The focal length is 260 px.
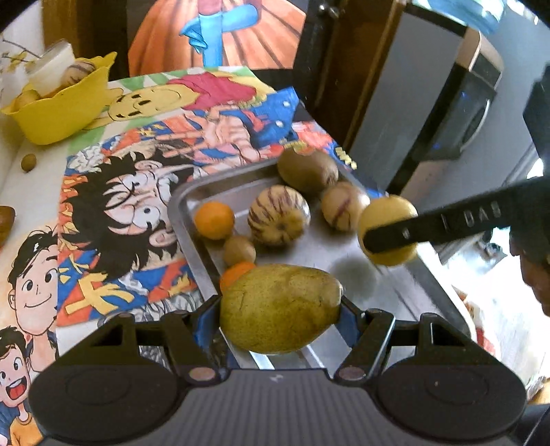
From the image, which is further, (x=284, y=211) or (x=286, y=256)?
(x=286, y=256)

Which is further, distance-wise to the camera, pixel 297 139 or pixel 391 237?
pixel 297 139

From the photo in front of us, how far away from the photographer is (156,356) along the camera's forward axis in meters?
0.149

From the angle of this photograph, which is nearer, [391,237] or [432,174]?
[391,237]

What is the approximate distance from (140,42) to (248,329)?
2.608ft

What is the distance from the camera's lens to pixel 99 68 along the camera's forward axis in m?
0.230

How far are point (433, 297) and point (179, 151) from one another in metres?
0.338

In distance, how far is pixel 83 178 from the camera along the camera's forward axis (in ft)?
0.794

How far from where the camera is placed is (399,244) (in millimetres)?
148

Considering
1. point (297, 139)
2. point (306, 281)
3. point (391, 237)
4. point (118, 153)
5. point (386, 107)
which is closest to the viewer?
point (306, 281)

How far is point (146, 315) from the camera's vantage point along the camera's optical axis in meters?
0.171

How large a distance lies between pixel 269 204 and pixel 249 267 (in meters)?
0.052

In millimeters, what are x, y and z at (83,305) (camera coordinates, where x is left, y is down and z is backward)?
(158, 56, -158)

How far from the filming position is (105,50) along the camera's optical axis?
1.443 feet

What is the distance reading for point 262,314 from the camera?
0.373 feet

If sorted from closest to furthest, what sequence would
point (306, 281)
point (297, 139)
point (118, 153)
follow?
point (306, 281), point (118, 153), point (297, 139)

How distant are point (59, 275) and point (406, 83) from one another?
87.4 cm

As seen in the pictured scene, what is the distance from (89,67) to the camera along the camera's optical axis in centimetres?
21.8

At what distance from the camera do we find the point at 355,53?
69.4 cm

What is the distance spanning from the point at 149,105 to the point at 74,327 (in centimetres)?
38.0

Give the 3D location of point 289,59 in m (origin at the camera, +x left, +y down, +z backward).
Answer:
(-0.048, -0.673, -0.788)

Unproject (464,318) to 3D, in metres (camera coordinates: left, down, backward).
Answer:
(-0.189, 0.081, -0.196)

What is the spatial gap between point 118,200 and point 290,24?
85.3cm
